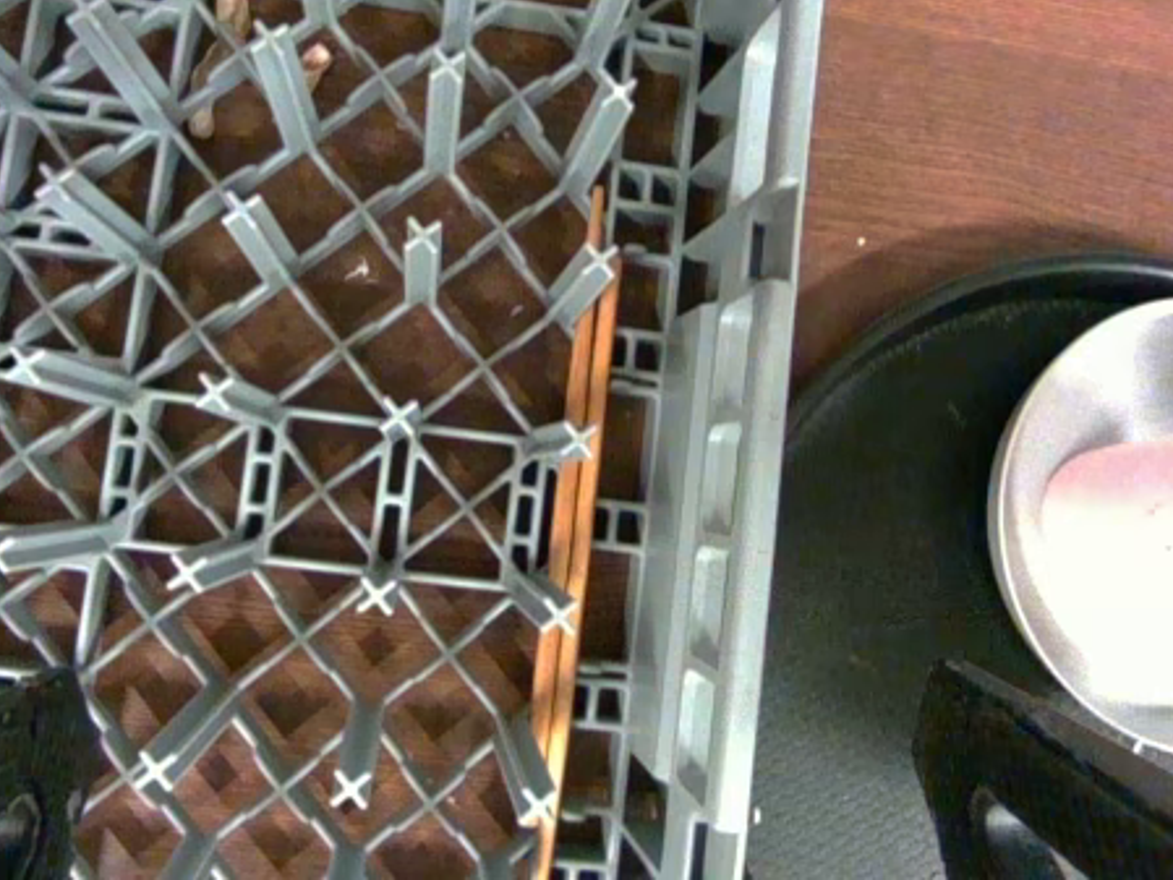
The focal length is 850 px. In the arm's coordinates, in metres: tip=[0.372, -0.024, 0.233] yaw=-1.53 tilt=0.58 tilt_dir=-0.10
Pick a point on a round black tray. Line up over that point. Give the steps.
Round black tray: pixel (886, 607)
Going straight down, the gripper lands at: (448, 568)
Error right in the picture ~ 0.182 m
Error up in the picture ~ -0.015 m
Picture right, in the arm's axes = (cos(yaw), sin(yaw)) = (cos(-1.53), sin(-1.53)) = (0.041, -0.999)
Picture up, in the arm's axes = (-sin(yaw), cos(yaw)) = (0.999, 0.041)
Move = error right * picture right + error up * picture up = 0.182 * (0.041, -0.999) + (-0.015) * (0.999, 0.041) = (-0.008, -0.182) m
Target = tip + move = (0.372, -0.024) + (-0.008, -0.182) = (0.364, -0.206) m
Length of the move = sqrt((-0.008)**2 + (-0.182)**2) = 0.182 m
Lined up before the move (within 0.02 m)? 0.182 >= 0.02, so no
